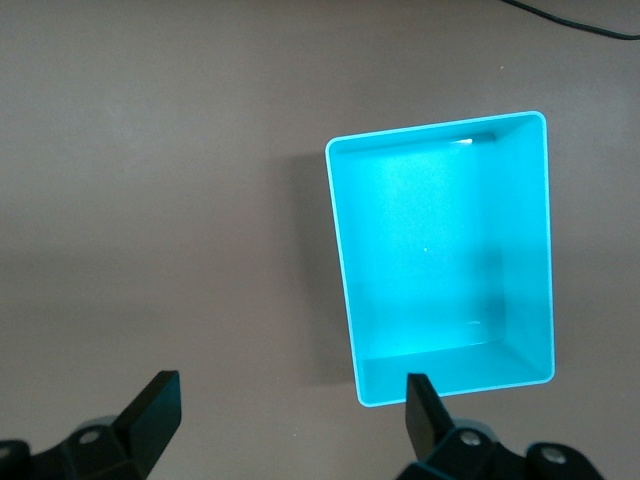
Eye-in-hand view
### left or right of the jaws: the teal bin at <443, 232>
right

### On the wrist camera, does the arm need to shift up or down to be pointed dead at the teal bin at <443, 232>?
up

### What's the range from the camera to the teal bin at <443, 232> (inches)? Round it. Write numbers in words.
twenty-one inches

